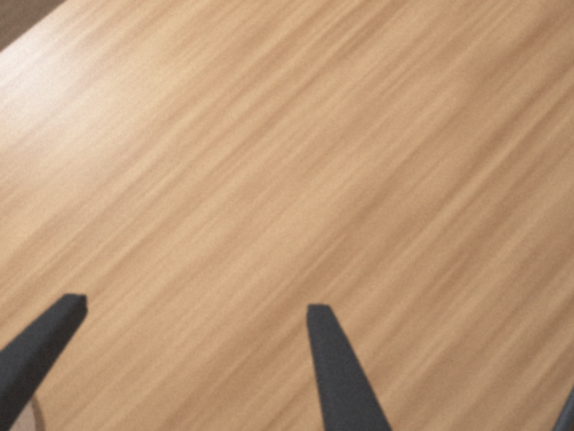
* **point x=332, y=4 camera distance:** 24 cm.
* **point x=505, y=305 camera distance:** 20 cm.
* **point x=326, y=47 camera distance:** 23 cm.
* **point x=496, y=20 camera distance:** 23 cm.
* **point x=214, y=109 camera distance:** 23 cm.
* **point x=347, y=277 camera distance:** 21 cm.
